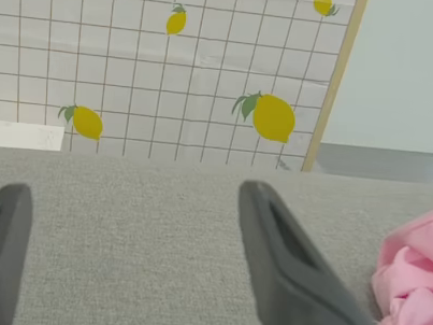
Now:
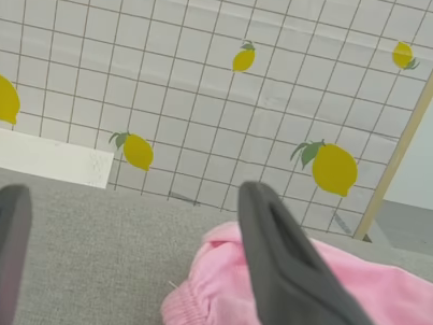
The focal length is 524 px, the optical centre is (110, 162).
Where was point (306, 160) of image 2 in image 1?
[246, 113]
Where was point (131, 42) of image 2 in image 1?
[67, 16]
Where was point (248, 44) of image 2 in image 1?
[179, 7]
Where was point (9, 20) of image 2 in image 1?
out of view
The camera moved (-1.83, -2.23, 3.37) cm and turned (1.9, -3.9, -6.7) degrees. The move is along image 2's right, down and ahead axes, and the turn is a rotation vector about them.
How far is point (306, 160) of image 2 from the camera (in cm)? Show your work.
In image 1: (246, 113)
Lens distortion: small
Without the rotation = (246, 113) rotated by (-1.9, 3.9, 6.7) degrees = (288, 148)
Disparity in x = 288 - 306 = -18 px
Pixels from centre = 288 - 110 = 178 px
Depth = (focal length * move right - pixels from centre * move ahead) / disparity = (524 * (-1.83) - 178 * 3.37) / (-18) = (-958.92 - 599.86) / (-18) = -1558.78 / (-18) = 86.6 cm
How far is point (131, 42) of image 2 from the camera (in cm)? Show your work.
In image 1: (67, 16)
Lens distortion: small
Without the rotation = (67, 16) rotated by (-1.9, 3.9, 6.7) degrees = (119, 33)
Disparity in x = 119 - 131 = -12 px
Pixels from centre = 119 - 110 = 9 px
Depth = (focal length * move right - pixels from centre * move ahead) / disparity = (524 * (-1.83) - 9 * 3.37) / (-12) = (-958.92 - 30.33) / (-12) = -989.25 / (-12) = 82.4 cm
